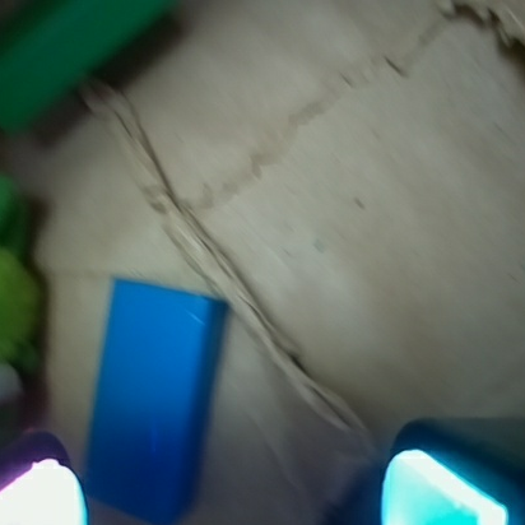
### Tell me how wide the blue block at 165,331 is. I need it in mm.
32 millimeters

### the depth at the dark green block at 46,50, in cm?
11.0 centimeters

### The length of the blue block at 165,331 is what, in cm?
6.5 centimeters

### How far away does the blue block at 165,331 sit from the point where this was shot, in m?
0.115 meters

